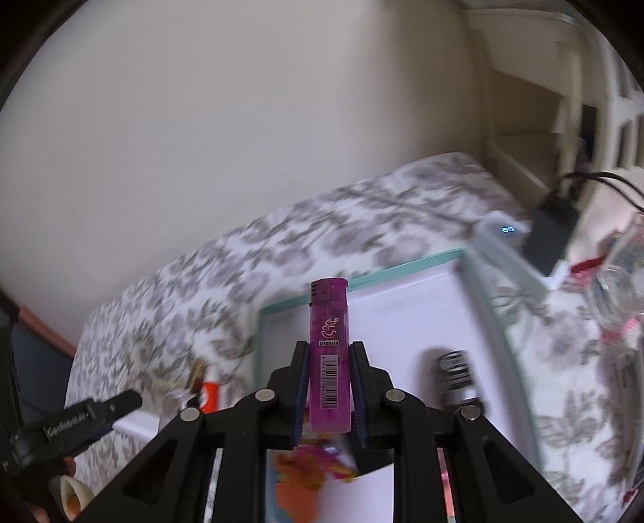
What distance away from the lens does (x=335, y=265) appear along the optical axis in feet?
0.990

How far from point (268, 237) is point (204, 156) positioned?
18.8 cm

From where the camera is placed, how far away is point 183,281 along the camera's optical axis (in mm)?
416

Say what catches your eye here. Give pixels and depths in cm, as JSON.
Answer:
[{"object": "tray", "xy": [409, 322], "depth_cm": 22.5}, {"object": "toy car", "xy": [457, 376], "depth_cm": 15.0}, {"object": "purple lighter", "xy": [329, 354], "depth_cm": 11.3}]

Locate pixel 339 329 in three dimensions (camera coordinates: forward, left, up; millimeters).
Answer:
(119, -6, -22)

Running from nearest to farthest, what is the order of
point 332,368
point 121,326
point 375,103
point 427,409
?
point 427,409 < point 332,368 < point 375,103 < point 121,326

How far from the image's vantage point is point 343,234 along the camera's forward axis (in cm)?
32.8

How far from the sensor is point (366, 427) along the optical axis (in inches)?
2.73

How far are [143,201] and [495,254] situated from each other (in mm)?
591

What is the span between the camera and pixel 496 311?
173 millimetres

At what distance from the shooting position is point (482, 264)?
0.230m

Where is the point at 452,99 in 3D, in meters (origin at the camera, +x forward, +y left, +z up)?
(0.300, -0.218, 0.320)

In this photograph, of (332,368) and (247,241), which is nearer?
(332,368)

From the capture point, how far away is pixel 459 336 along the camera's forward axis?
0.199 metres

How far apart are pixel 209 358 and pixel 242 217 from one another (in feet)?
0.869

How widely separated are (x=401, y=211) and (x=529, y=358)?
9.46 inches

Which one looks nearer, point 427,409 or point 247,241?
point 427,409

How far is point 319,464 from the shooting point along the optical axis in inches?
5.96
